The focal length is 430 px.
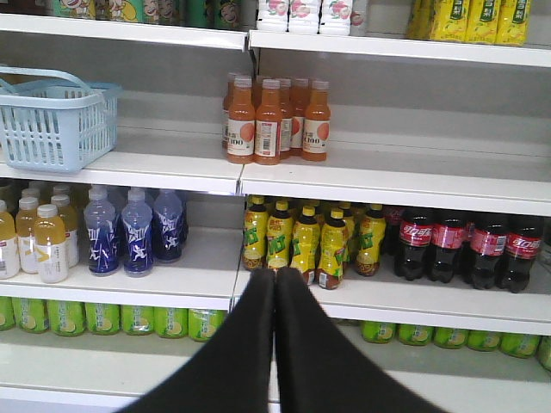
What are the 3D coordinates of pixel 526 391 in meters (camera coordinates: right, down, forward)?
(0.719, 0.565, 1.216)

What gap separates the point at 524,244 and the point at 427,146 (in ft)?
1.184

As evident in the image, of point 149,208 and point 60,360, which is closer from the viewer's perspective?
point 149,208

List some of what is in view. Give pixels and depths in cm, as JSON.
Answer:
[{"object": "basket", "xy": [52, 138], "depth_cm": 81.2}]

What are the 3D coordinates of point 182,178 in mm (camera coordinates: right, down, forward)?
(-190, -30, 890)

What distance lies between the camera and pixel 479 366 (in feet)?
4.241

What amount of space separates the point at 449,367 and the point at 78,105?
3.516 feet

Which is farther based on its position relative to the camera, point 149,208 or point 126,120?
point 126,120

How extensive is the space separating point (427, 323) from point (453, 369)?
24.3 cm

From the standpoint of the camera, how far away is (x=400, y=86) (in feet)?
3.685

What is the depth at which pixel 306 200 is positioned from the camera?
1.005 meters

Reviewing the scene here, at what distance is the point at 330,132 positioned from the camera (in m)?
1.078

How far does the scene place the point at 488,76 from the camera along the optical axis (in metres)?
1.234

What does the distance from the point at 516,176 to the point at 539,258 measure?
42.1cm

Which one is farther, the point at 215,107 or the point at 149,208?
the point at 215,107

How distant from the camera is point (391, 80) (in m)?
1.117

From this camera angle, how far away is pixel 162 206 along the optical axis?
1.021 meters

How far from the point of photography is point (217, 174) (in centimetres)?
91.4
